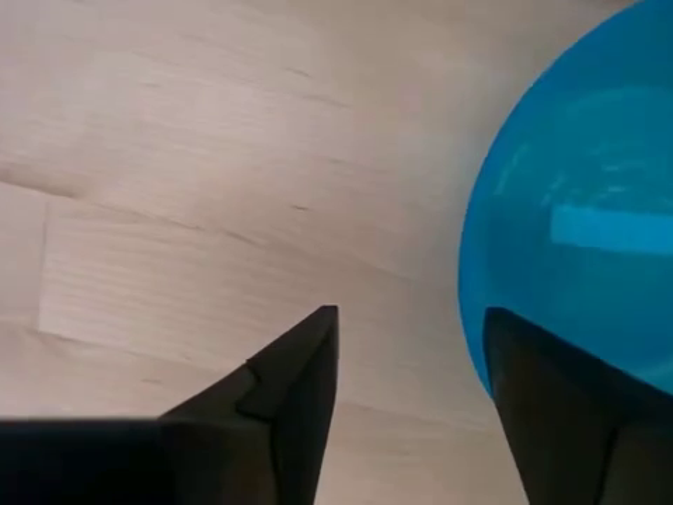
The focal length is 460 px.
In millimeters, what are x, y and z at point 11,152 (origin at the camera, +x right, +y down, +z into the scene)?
(-100, -31, 148)

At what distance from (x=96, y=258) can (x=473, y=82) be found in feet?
0.426

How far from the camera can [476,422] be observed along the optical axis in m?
0.149

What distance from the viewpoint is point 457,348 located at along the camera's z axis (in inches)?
5.70

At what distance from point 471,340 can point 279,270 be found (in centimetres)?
6.6

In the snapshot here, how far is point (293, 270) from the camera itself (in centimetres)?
14.6

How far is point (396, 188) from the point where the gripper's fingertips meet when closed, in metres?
0.048

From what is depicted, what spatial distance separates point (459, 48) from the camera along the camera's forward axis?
12.8cm

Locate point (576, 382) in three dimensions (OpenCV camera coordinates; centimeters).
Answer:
(3.6, 2.0, 6.6)

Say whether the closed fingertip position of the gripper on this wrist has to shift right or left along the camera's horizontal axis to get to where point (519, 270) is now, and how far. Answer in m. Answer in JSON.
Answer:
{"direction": "right", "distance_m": 0.038}

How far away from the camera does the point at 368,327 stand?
147mm

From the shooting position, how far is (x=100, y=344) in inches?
6.20

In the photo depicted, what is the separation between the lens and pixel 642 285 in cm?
13.5

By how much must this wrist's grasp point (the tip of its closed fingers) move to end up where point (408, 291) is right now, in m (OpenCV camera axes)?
(0.004, -0.006, 0.035)

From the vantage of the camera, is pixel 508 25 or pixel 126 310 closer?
pixel 508 25

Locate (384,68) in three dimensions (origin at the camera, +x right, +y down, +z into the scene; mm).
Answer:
(14, -54, 132)

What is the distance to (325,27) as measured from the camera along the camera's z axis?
0.131 m

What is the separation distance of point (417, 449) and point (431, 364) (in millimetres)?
31

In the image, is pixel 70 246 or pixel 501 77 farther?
pixel 70 246

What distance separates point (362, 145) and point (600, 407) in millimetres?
98

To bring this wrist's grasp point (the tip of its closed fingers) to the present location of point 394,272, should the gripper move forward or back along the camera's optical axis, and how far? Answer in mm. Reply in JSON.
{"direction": "forward", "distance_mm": 35}

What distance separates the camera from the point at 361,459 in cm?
15.5

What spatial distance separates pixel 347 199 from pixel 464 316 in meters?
0.052

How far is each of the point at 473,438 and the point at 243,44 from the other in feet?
0.473
